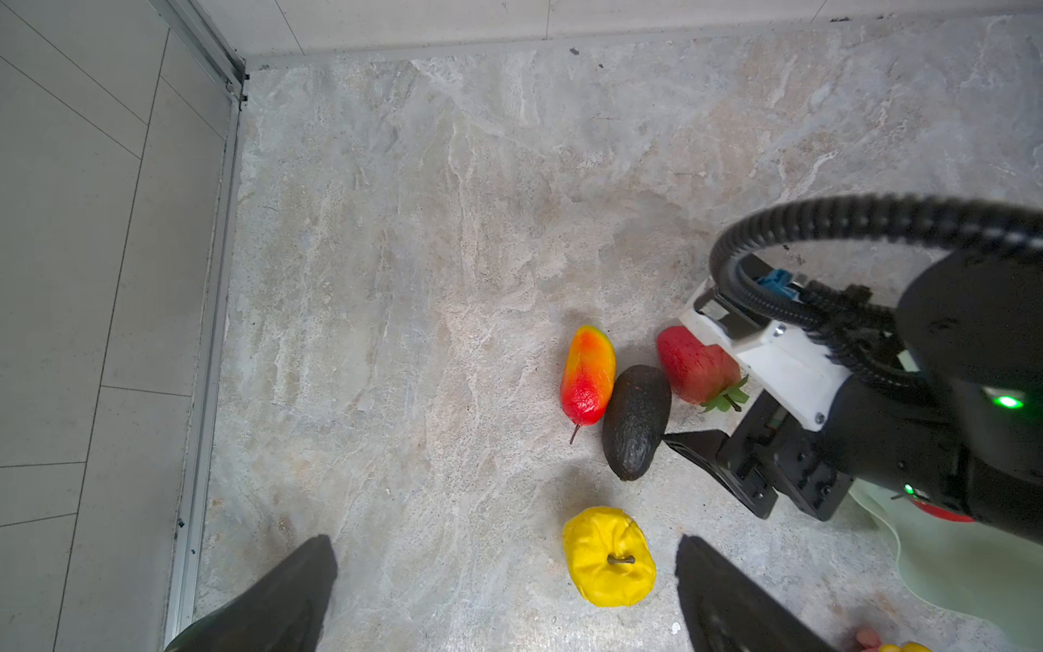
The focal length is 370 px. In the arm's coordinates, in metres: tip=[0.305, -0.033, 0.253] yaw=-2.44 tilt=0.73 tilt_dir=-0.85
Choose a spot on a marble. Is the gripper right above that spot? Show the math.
Marble: pixel (479, 202)
Going straight down, the gripper lands at: (510, 470)
Offset right in the image ≈ -0.031 m
Offset up in the image ≈ 0.249 m
Image right, in the arm's axes = (cos(yaw), sin(yaw)) = (cos(-2.44), sin(-2.44)) = (-0.764, -0.645)
Image up, in the arm's axes = (-sin(yaw), cos(yaw)) = (0.645, -0.764)
Move = offset right * image right + offset up * image up = -0.031 * (-0.764, -0.645) + 0.249 * (0.645, -0.764) = (0.184, -0.170) m
Goal = tip + move = (0.305, -0.033) + (0.184, -0.170) = (0.489, -0.203) m
Length of the move = sqrt(0.184^2 + (-0.170)^2) = 0.251 m
Lined up (within 0.02 m)? 0.251 >= 0.02, so no
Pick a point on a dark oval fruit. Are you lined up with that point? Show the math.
Dark oval fruit: pixel (639, 403)
Going straight down, the gripper lands at: (510, 470)
Offset right in the image ≈ 0.106 m
Offset up in the image ≈ 0.051 m
Image right, in the arm's axes = (cos(yaw), sin(yaw)) = (cos(-2.44), sin(-2.44)) = (-0.764, -0.645)
Image up, in the arm's axes = (-sin(yaw), cos(yaw)) = (0.645, -0.764)
Move = offset right * image right + offset up * image up = 0.106 * (-0.764, -0.645) + 0.051 * (0.645, -0.764) = (-0.048, -0.107) m
Goal = tip + move = (0.305, -0.033) + (-0.048, -0.107) = (0.257, -0.140) m
Length of the move = sqrt((-0.048)^2 + (-0.107)^2) = 0.117 m
Lined up (within 0.02 m)? 0.117 >= 0.02, so no
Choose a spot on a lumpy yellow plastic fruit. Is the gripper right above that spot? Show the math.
Lumpy yellow plastic fruit: pixel (603, 537)
Going straight down, the gripper lands at: (510, 470)
Offset right in the image ≈ 0.069 m
Offset up in the image ≈ -0.041 m
Image right, in the arm's axes = (cos(yaw), sin(yaw)) = (cos(-2.44), sin(-2.44)) = (-0.764, -0.645)
Image up, in the arm's axes = (-sin(yaw), cos(yaw)) = (0.645, -0.764)
Move = offset right * image right + offset up * image up = 0.069 * (-0.764, -0.645) + (-0.041) * (0.645, -0.764) = (-0.079, -0.013) m
Goal = tip + move = (0.305, -0.033) + (-0.079, -0.013) = (0.226, -0.046) m
Length of the move = sqrt((-0.079)^2 + (-0.013)^2) = 0.080 m
Lined up (within 0.02 m)? 0.080 >= 0.02, so no
